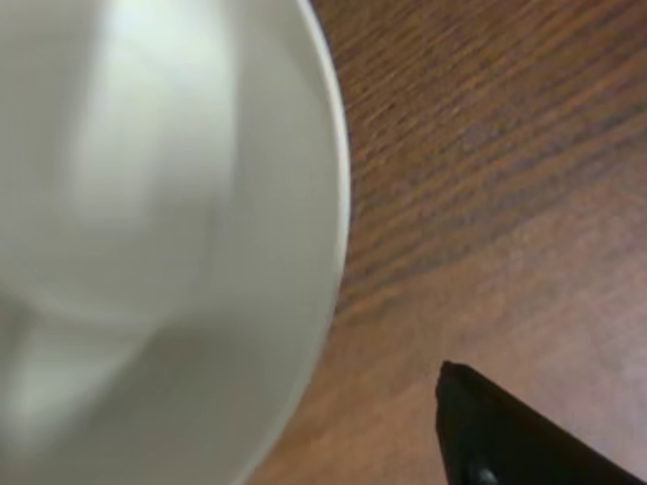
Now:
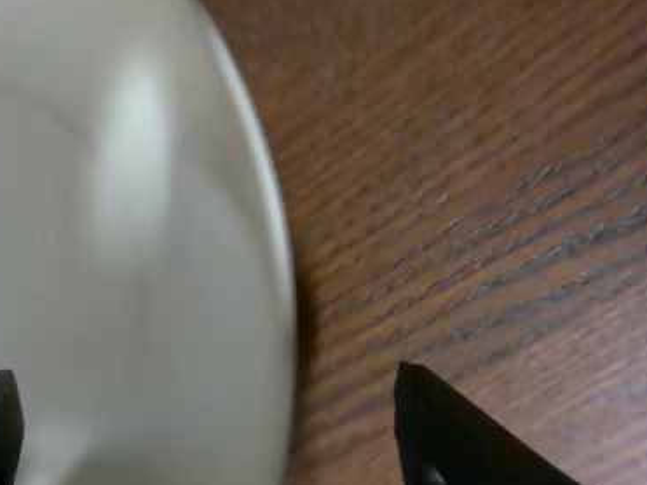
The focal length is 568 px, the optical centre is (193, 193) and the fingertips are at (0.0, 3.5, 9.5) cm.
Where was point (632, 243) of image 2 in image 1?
[603, 141]
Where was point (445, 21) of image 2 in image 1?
out of view
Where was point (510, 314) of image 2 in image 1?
[508, 200]
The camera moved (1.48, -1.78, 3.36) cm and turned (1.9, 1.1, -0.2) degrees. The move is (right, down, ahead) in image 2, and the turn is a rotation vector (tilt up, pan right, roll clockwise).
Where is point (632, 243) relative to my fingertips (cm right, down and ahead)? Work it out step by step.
Same point in image 1: (603, 141)
Lens distortion: small
Corrected for the turn = (603, 141) rotated by (-1.9, -1.1, 0.2) degrees = (586, 162)
Disparity in y = 162 − 243 = -81 px
Pixels from centre = 162 − 193 = -31 px
Depth = (focal length × move down − pixels from centre × move ahead) ÷ disparity = (568 × (-1.78) − (-31) × 3.36) ÷ (-81) = (-1011.04 − (-104.16)) ÷ (-81) = -906.88 ÷ (-81) = 11.2 cm
Right of the camera = (x − centre x) × depth ÷ focal length = (632 − 193) × 11.2 ÷ 568 = 8.7 cm
Down from the camera = (y − centre y) × depth ÷ focal length = (243 − 193) × 11.2 ÷ 568 = 1.0 cm
From the fingertips = (right, down, depth) − fingertips = (8.7, 1.0, 11.2) − (0.0, 3.5, 9.5) = (8.7, -2.5, 1.7) cm
If I closed now, would that point be between the fingertips? no
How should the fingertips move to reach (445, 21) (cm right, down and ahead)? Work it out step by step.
Same point in image 1: out of view, so can't triangulate
Depth by eye ≈ 12.2 cm
Right of the camera = (x − centre x) × depth ÷ focal length = (445 − 193) × 12.2 ÷ 568 = 5.4 cm
Down from the camera = (y − centre y) × depth ÷ focal length = (21 − 193) × 12.2 ÷ 568 = -3.7 cm
From the fingertips = (right, down, depth) − fingertips = (5.4, -3.7, 12.2) − (0.0, 3.5, 9.5) = (5.4, -7.2, 2.7) cm
If I closed now, would that point be between the fingertips? no
